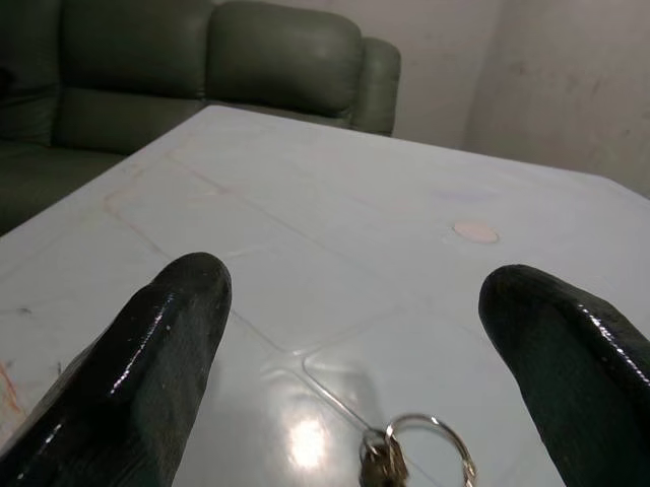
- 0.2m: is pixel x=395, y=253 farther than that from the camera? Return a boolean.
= True
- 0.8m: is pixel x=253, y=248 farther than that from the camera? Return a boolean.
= False
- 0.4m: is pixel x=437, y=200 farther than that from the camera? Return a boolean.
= True
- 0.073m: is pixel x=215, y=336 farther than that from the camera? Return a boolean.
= True
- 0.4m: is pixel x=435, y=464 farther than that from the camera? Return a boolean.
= False
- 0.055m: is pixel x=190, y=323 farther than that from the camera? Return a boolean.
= True
